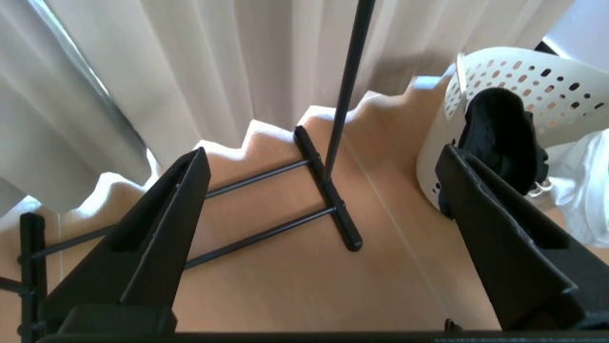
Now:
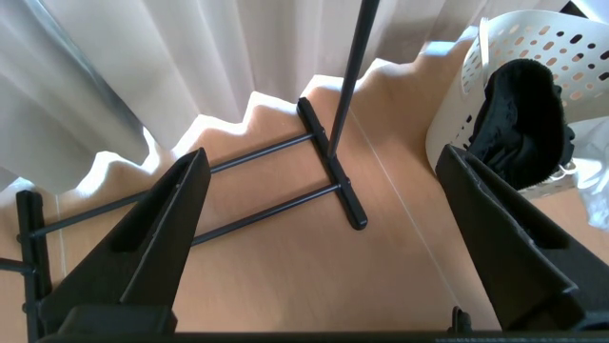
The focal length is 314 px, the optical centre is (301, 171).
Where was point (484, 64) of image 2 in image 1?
[463, 92]
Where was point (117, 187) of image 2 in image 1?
[119, 208]
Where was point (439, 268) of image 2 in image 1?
[433, 288]
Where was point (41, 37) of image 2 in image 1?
[65, 67]
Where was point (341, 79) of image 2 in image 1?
[334, 108]
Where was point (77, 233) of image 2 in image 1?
[77, 254]
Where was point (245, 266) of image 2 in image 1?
[243, 287]
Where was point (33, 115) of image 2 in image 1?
[47, 138]
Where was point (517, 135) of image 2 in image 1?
[496, 156]
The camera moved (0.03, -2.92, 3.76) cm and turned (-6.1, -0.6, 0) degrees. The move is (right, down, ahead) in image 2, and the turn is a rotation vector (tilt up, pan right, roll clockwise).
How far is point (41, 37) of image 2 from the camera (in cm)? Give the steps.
In image 1: (65, 67)
Lens distortion: small
With the camera's turn undone = (65, 67) rotated by (6.1, 0.6, 0) degrees = (60, 29)
Parallax in x = 60 − 41 = 19 px
Pixels from centre = 60 − 301 = -241 px
Depth = (focal length × move right − pixels from centre × move ahead) / parallax = (314 × 0.03 − (-241) × 3.76) / 19 = (9.42 − (-906.16)) / 19 = 915.58 / 19 = 48.2 cm
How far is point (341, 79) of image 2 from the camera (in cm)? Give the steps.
In image 1: (334, 108)
Lens distortion: small
With the camera's turn undone = (334, 108) rotated by (6.1, 0.6, 0) degrees = (338, 72)
Parallax in y = 72 − 79 = -7 px, too small to triangulate
Depth ≈ 97.8 cm
